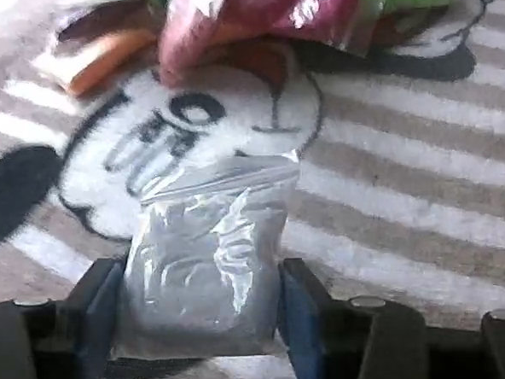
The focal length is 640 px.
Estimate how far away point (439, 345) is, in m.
0.09
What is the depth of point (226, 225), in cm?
13.5
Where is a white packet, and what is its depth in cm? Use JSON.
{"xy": [206, 261], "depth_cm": 13.1}
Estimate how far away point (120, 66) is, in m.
0.32
